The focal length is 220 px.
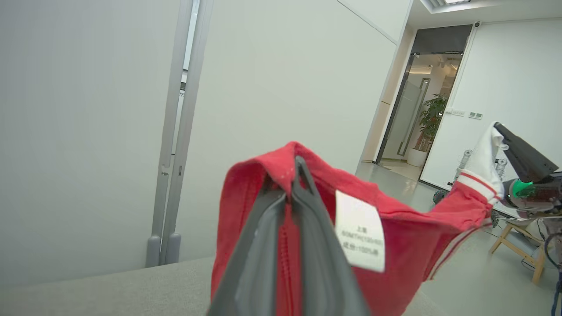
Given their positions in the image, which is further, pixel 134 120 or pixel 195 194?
pixel 195 194

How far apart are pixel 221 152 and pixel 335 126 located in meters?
0.583

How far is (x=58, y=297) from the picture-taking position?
34.0 centimetres

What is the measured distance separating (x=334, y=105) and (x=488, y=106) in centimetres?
394.2

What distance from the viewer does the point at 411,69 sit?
415.4 cm

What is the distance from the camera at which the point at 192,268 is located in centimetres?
49.1

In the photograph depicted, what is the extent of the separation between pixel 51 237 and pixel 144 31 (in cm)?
64.6

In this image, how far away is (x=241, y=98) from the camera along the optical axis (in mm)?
759

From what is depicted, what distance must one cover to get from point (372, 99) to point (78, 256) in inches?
55.02

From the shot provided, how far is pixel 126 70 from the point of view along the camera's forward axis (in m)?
0.557

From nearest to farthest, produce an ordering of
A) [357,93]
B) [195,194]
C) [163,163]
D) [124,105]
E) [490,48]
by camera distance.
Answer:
[124,105] < [163,163] < [195,194] < [357,93] < [490,48]

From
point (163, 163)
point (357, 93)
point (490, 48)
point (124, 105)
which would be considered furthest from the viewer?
point (490, 48)

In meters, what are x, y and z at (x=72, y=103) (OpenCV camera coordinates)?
(-0.529, -0.120, 0.518)

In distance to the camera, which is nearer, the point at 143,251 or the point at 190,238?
the point at 143,251

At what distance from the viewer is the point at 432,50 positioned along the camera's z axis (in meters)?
3.970

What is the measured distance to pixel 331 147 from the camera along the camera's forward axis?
43.30 inches

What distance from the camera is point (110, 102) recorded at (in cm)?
56.2

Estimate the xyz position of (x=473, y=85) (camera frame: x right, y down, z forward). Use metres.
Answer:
(3.245, -1.102, 3.462)

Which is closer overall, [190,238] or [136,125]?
[136,125]

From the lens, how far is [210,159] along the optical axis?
0.771 m

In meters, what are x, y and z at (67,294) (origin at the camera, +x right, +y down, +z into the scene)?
(-0.379, 0.257, 0.350)

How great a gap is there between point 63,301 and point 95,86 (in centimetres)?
48.0

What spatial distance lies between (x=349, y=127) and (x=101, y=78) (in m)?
1.025
